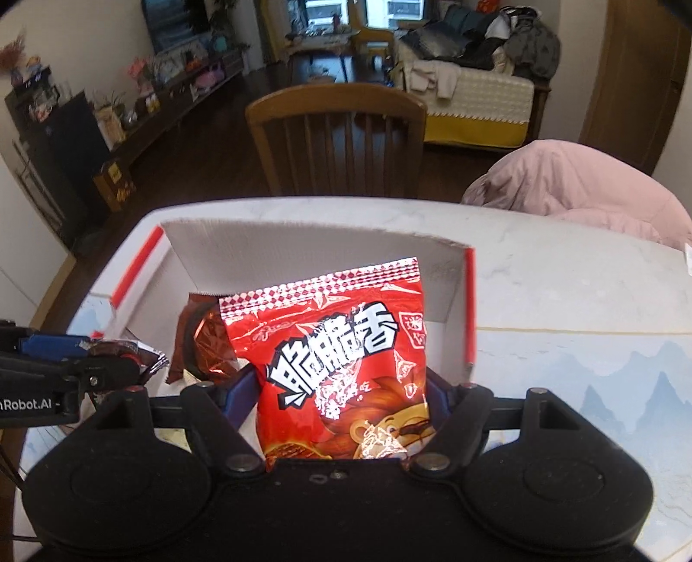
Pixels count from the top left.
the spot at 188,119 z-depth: 2.7 m
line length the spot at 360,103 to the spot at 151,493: 0.8 m
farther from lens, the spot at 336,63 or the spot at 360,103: the spot at 336,63
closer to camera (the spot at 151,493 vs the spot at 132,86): the spot at 151,493
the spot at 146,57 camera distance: 2.0 m
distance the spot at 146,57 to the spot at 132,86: 0.4 m
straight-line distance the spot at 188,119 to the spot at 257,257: 3.3 m
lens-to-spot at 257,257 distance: 0.3 m
